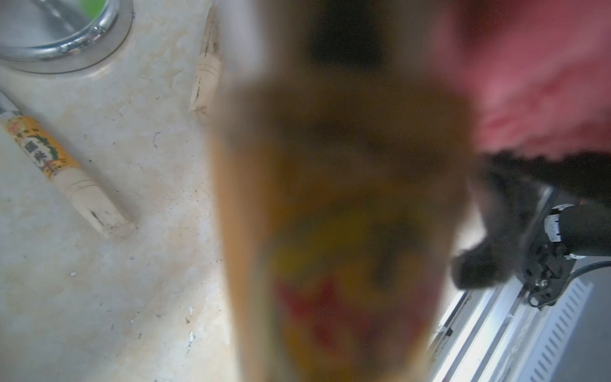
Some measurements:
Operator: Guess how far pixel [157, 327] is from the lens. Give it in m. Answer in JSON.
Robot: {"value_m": 0.189}
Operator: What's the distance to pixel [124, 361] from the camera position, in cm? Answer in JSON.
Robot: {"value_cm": 18.0}
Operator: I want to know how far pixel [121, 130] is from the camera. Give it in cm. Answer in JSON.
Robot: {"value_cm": 20.9}
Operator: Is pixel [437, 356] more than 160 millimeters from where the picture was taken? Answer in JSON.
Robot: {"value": true}
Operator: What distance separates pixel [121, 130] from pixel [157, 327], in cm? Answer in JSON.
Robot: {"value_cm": 17.8}
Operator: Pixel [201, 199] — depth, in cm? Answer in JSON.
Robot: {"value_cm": 21.3}
